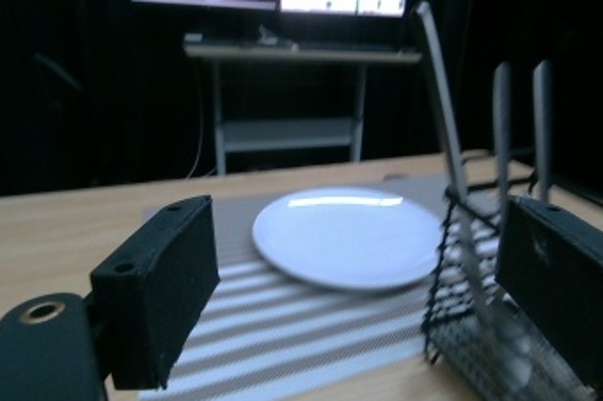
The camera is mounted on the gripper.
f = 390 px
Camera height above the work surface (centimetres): 21.3
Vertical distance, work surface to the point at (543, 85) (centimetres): 18.6
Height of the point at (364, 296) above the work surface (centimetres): 0.0
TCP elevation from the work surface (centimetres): 15.9
